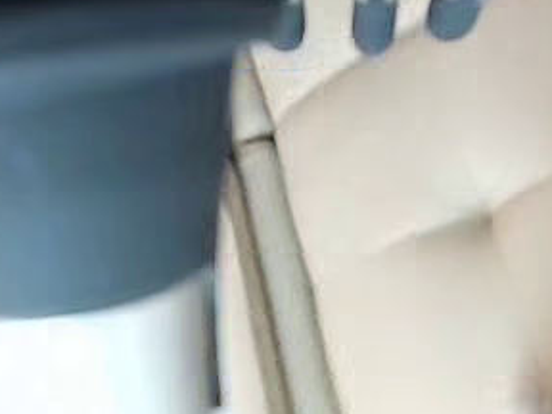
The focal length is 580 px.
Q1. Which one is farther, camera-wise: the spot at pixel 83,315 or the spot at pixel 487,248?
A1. spot at pixel 487,248

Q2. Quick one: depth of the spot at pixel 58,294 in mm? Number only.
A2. 97

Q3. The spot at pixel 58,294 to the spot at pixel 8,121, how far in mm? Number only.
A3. 36

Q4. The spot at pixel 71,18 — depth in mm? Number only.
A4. 65

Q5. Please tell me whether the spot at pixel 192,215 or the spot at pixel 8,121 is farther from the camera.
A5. spot at pixel 192,215

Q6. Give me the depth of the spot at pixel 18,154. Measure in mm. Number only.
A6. 75

